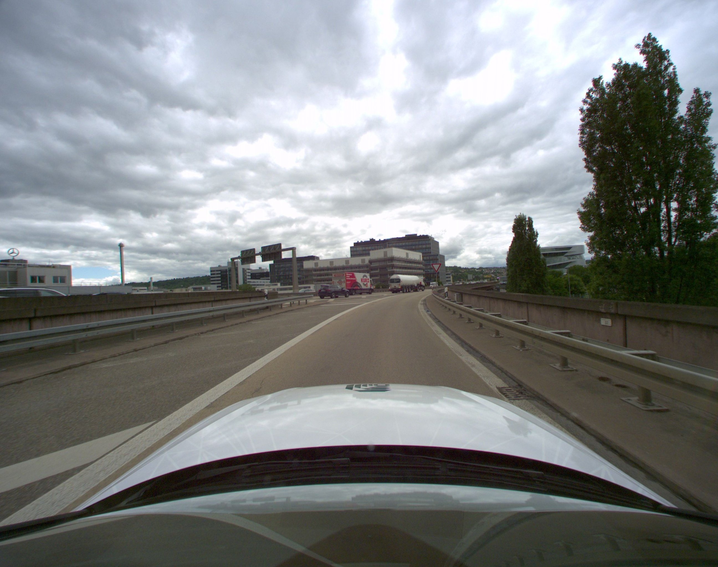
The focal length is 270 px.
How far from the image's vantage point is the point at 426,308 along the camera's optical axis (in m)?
16.4

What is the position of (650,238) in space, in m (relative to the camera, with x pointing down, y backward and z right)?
(-2.31, -14.48, 15.44)

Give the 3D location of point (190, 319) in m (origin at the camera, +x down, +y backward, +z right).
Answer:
(1.21, -8.84, -5.73)

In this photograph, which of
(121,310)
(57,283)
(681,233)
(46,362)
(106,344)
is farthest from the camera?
(57,283)

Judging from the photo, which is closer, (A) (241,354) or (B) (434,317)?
(A) (241,354)

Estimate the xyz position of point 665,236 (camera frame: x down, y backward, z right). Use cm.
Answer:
(-258, -1542, 1732)

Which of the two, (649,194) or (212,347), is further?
(649,194)

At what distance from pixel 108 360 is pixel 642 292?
21982 mm

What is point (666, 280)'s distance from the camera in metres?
15.7

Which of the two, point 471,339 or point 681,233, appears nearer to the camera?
point 471,339

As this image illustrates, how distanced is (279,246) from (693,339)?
41.2m

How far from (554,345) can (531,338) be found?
619mm

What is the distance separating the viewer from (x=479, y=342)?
664 centimetres

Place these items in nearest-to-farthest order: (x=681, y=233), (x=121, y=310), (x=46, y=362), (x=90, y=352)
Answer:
(x=46, y=362) < (x=90, y=352) < (x=121, y=310) < (x=681, y=233)

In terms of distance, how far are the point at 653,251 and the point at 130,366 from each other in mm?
24989

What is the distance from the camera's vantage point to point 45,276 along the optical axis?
5753 cm

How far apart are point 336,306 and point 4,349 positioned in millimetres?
15439

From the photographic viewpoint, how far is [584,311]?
17.4ft

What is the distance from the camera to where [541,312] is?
6.80 m

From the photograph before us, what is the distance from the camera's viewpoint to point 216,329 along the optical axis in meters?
9.38

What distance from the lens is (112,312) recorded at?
7.70 metres

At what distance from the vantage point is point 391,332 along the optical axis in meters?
8.50

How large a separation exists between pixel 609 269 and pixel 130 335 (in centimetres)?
2342
